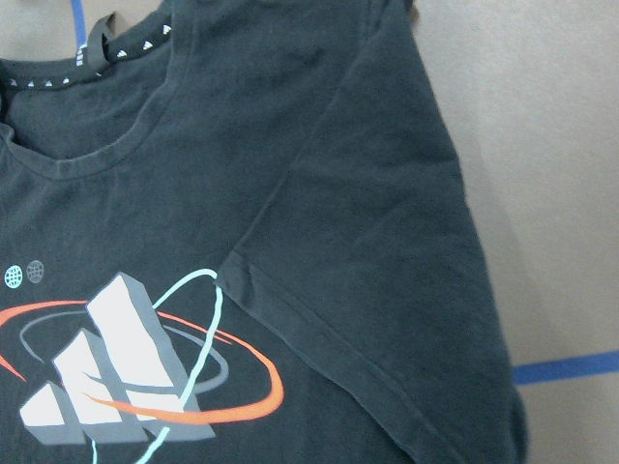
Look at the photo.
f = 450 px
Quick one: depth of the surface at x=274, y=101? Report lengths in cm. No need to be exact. 29 centimeters.
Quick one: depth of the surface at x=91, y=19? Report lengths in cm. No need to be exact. 36 centimeters.
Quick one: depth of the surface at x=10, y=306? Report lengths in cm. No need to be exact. 33 centimeters.
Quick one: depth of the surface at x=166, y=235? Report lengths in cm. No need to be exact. 30 centimeters.
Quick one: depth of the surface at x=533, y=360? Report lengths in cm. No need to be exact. 23 centimeters.
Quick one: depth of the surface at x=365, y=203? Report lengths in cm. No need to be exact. 25 centimeters.
